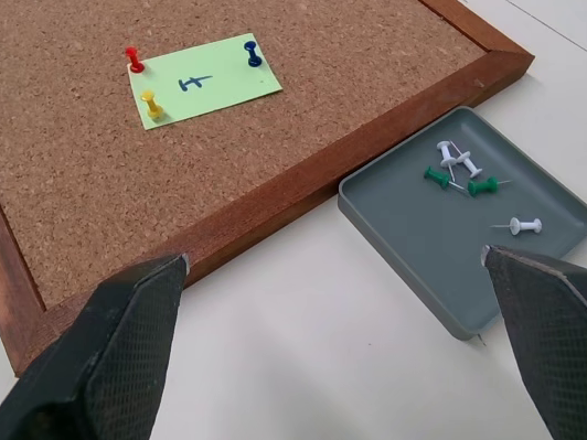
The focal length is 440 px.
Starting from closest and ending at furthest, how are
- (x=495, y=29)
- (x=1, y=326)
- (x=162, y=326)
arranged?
1. (x=162, y=326)
2. (x=1, y=326)
3. (x=495, y=29)

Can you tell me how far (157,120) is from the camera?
0.222 m

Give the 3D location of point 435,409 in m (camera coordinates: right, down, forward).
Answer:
(0.056, 0.075, 0.169)

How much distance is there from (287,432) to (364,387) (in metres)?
0.035

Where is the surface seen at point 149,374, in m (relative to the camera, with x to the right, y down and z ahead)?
(-0.026, 0.028, 0.080)

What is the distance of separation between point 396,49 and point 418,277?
13.7cm

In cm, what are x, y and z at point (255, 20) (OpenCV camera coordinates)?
(-2.3, -11.9, 25.9)

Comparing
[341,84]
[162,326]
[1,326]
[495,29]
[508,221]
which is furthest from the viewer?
[495,29]

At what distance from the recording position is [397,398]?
6.76 inches

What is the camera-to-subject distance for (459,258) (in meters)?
0.198

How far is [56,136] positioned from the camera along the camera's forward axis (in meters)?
0.217

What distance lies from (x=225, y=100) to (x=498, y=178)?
0.145 metres

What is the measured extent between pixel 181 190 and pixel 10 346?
0.092 meters

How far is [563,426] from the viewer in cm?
7.4

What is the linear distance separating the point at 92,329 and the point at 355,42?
22.9 centimetres

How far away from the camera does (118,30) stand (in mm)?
255

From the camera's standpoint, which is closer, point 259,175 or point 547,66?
point 259,175

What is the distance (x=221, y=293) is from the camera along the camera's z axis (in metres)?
0.191

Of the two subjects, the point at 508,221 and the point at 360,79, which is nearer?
the point at 508,221

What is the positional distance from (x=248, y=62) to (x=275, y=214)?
98mm

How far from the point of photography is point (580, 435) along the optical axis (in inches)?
2.72

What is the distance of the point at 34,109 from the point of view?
0.226m

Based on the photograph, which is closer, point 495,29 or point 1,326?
point 1,326
